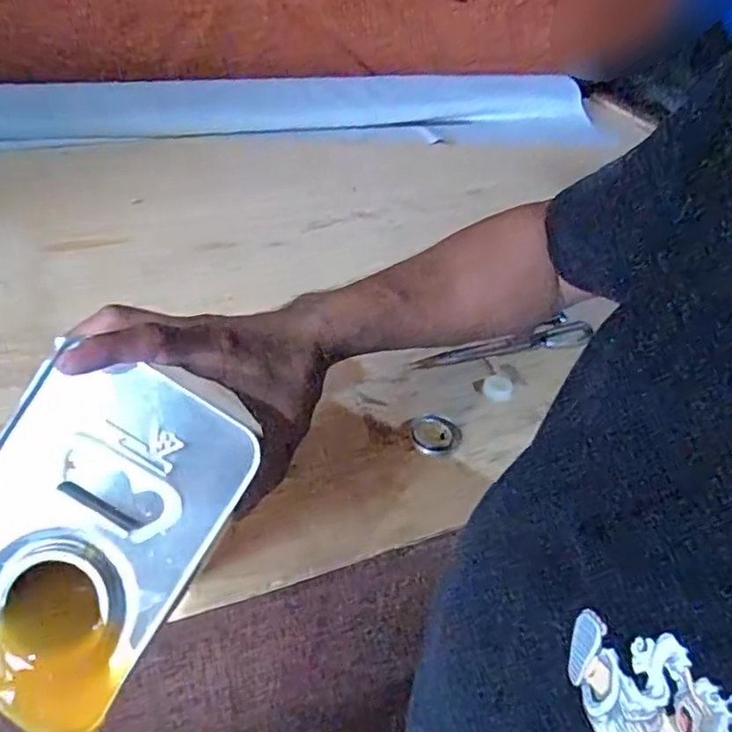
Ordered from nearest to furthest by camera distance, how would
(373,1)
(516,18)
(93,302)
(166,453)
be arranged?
1. (166,453)
2. (93,302)
3. (373,1)
4. (516,18)

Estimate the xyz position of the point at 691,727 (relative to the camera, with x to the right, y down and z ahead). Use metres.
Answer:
(0.102, 0.113, 0.197)

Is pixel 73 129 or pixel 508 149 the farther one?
pixel 508 149

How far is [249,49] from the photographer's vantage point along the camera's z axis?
1.330 m

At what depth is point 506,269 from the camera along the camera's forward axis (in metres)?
0.420

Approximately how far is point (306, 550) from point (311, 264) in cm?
52.4

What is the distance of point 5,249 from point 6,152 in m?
0.348

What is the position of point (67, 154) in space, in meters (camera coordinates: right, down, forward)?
(-0.544, -0.385, 1.141)

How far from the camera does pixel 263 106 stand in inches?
52.37

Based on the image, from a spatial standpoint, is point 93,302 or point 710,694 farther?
point 93,302

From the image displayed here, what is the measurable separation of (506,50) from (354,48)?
0.447m

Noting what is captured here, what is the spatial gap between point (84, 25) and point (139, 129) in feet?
0.617

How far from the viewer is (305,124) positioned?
132.7 centimetres

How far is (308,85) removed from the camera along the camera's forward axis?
1.393 metres

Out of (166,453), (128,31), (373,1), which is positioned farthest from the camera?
(373,1)

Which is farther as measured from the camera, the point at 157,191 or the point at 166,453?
the point at 157,191

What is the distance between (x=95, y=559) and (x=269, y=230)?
0.757 metres

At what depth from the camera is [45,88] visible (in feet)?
4.030

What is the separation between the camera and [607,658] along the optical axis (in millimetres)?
240

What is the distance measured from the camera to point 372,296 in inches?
15.51

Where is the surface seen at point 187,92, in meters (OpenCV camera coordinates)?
(-0.365, -0.559, 1.283)

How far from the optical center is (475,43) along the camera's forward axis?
159.5cm

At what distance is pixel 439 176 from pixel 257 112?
1.358ft
